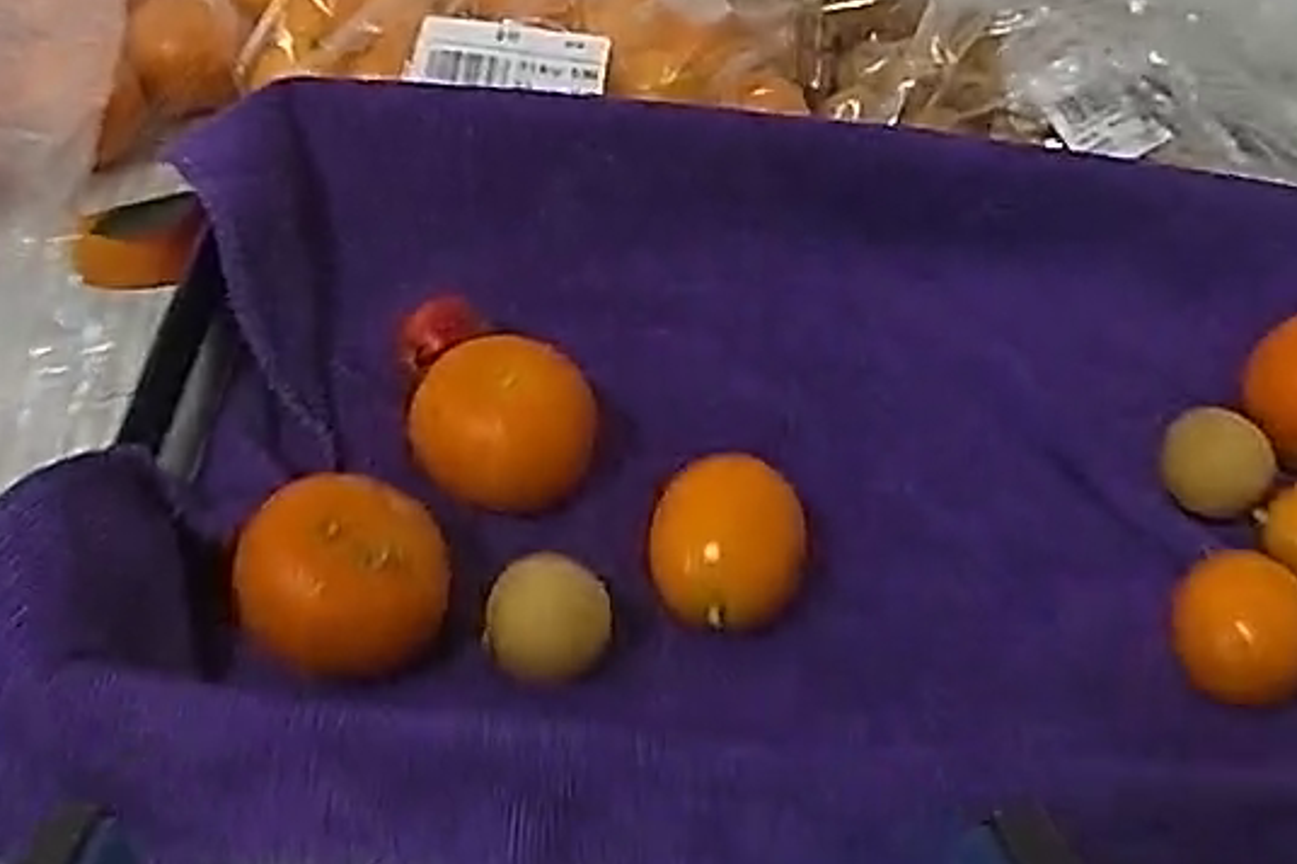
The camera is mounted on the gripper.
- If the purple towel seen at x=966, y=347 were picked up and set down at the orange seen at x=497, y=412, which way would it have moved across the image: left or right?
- Left
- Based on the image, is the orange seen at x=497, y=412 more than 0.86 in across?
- Yes
